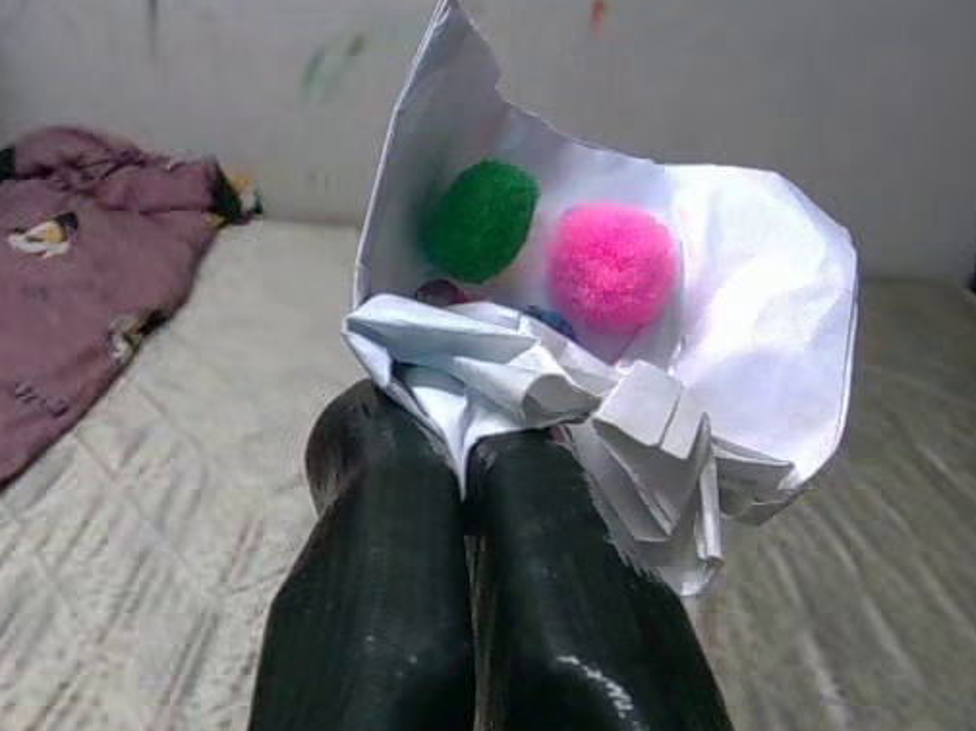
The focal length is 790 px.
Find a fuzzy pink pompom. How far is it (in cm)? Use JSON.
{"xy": [613, 267], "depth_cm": 13.4}
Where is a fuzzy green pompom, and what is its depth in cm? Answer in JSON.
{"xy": [482, 221], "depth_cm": 12.6}
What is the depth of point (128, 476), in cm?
76.4
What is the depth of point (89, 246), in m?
1.157
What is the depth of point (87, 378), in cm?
89.1
